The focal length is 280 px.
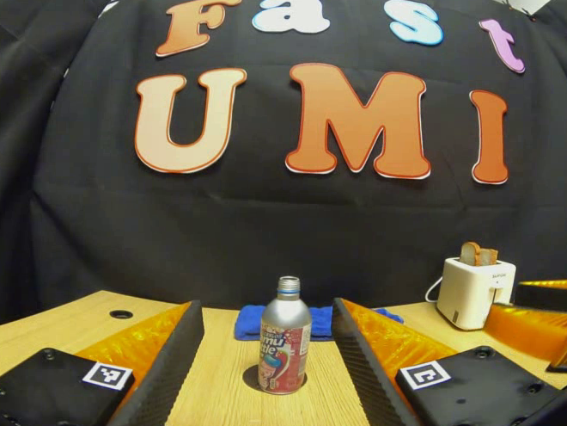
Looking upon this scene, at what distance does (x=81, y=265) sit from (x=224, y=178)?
1.625 ft

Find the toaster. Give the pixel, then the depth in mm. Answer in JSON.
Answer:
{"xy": [472, 291], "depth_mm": 469}

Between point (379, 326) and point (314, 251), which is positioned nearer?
point (379, 326)

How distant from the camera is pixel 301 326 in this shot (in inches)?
10.95

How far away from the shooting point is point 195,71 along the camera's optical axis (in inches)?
24.09

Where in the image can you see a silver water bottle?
(284, 339)

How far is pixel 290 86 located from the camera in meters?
0.596

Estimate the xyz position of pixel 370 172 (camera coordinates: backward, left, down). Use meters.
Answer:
(-0.612, -0.205, -0.103)

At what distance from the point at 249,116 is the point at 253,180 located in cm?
17.0

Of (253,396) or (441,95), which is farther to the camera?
(441,95)

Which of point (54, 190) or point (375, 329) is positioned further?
point (54, 190)

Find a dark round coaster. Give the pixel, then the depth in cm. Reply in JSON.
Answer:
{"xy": [251, 376], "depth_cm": 33.6}

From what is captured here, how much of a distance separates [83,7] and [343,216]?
131.0 cm

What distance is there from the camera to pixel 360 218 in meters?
0.627

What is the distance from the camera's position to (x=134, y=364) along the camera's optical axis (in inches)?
3.06

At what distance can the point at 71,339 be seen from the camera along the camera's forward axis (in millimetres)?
318

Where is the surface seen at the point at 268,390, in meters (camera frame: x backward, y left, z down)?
(-0.288, 0.013, 0.263)

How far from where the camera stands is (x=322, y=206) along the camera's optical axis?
0.608 metres

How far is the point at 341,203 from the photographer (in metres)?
0.613

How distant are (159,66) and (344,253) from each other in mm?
758
